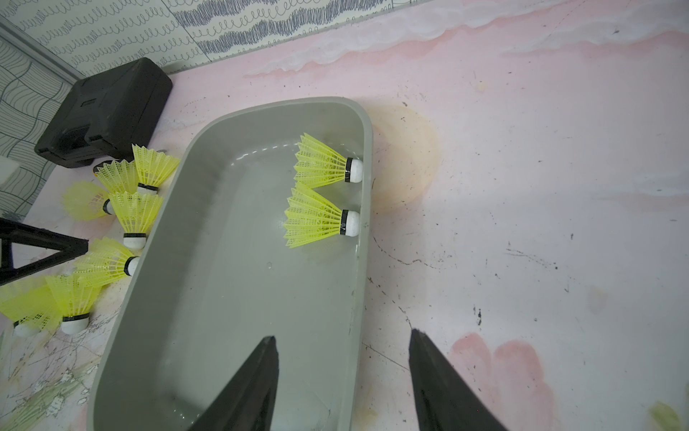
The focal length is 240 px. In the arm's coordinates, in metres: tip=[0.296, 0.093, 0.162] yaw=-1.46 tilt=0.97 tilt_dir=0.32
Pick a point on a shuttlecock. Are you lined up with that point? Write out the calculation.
Shuttlecock: at (321, 166)
Where the gripper would land if lowered vertically: (388, 345)
Gap right in the picture: about -0.054 m
Gap up in the picture: about 0.164 m
Picture right, in the arm's axes = (cos(yaw), sin(yaw)) = (cos(-1.46), sin(-1.46)) = (0.111, -0.994)
Picture up, in the arm's axes = (-sin(yaw), cos(yaw)) = (0.994, 0.111)
Move = gap right * picture right + gap up * picture up = -0.054 * (0.111, -0.994) + 0.164 * (0.994, 0.111) = (0.157, 0.072) m
New position = tip + move = (0.296, 0.093) + (0.157, 0.072) = (0.453, 0.165) m
Distance to move = sqrt(0.157^2 + 0.072^2) = 0.173 m
Lined up (within 0.02 m)? 0.173 >= 0.02, so no
